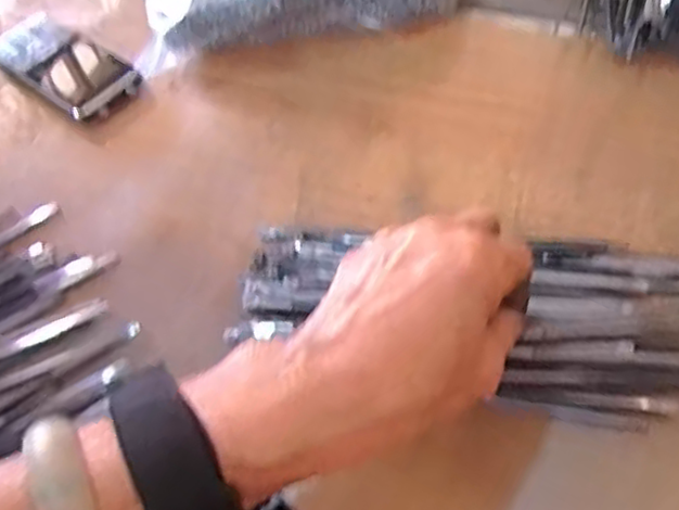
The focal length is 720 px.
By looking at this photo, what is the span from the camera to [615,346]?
33.6 centimetres

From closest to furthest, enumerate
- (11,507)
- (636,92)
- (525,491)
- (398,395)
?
1. (11,507)
2. (398,395)
3. (525,491)
4. (636,92)

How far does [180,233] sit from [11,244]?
4.01 inches

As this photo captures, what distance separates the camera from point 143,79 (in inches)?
20.27

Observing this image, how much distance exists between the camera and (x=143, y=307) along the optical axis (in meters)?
0.425

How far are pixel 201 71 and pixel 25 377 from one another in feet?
0.751

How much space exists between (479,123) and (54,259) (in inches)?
10.34

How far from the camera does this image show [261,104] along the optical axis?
49.5 centimetres

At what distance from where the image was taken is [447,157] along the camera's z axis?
1.420 ft

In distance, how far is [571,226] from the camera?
0.385 meters

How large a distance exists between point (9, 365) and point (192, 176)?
143 mm

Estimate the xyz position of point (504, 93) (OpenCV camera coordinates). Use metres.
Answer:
(0.106, -0.104, 0.450)

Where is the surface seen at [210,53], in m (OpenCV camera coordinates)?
(-0.090, -0.144, 0.524)

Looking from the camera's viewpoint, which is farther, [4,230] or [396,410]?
[4,230]

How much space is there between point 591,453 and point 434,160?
19.3cm

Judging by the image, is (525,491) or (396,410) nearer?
(396,410)

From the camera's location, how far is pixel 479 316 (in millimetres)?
275

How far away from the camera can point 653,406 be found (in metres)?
0.323

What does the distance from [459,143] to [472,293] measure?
0.186 meters

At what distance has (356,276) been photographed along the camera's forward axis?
0.293m

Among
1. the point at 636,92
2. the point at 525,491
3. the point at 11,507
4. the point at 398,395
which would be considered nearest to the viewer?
the point at 11,507

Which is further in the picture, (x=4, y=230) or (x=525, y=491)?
(x=4, y=230)

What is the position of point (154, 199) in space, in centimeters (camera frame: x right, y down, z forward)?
(-11.2, -3.6, 47.0)
